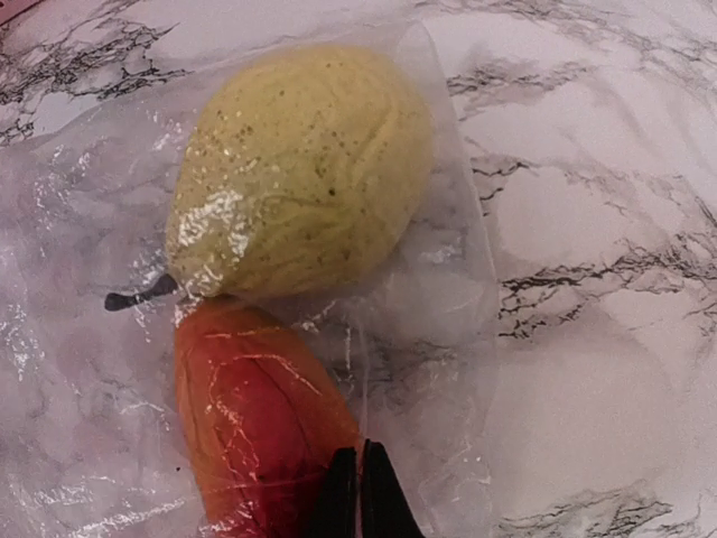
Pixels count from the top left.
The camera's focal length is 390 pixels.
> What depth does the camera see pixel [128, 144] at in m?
0.159 m
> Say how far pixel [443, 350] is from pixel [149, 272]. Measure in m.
0.122 m
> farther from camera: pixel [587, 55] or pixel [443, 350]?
Pixel [587, 55]
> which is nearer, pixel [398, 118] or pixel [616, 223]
Pixel [398, 118]
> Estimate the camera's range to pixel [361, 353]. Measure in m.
0.137 m
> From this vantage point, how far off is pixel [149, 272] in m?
0.147 m
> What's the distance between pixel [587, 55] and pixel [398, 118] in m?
0.145 m
